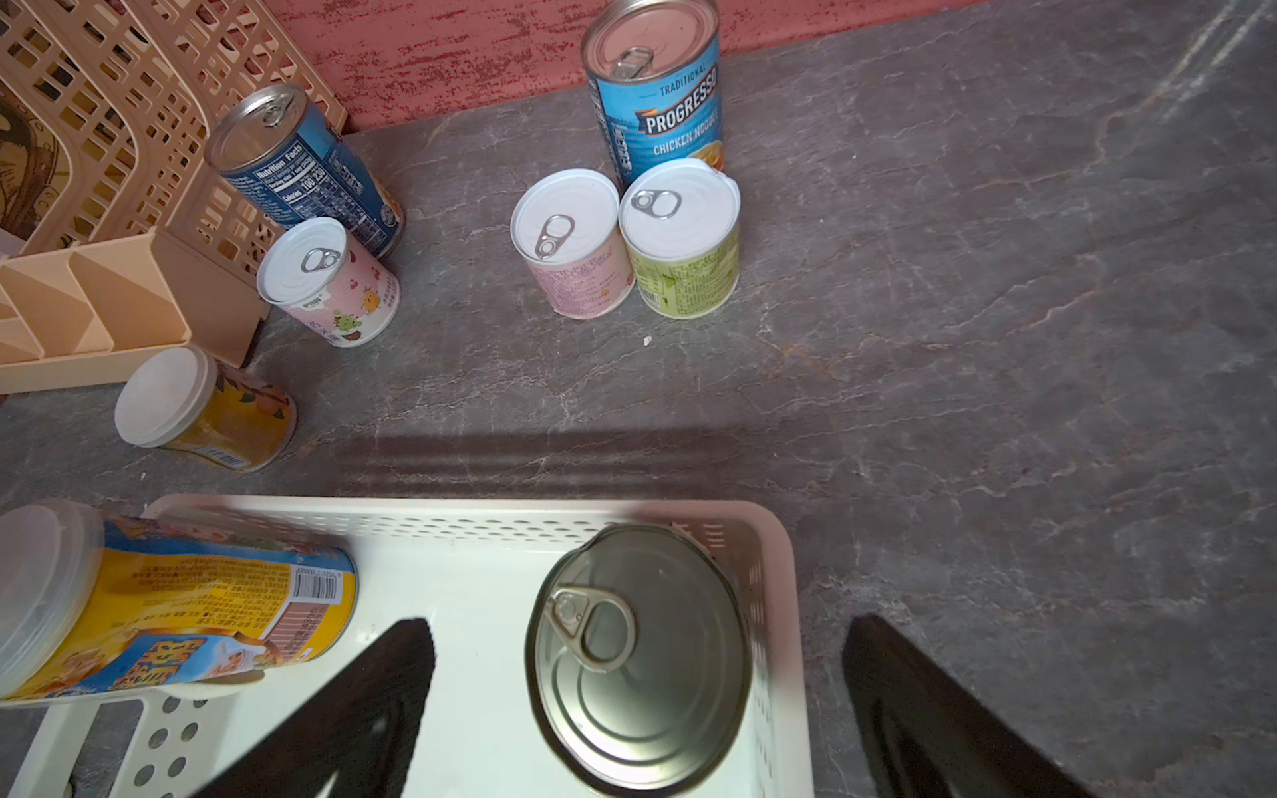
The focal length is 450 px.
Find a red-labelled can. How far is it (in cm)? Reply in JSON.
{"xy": [639, 662], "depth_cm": 14.4}
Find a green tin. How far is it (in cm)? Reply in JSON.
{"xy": [682, 239], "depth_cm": 26.8}
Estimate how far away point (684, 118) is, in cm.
27.8
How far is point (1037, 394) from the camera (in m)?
0.249
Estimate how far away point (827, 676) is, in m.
0.220
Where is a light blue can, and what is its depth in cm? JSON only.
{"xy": [657, 103], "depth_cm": 26.8}
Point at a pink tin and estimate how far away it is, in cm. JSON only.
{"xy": [572, 242], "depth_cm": 28.8}
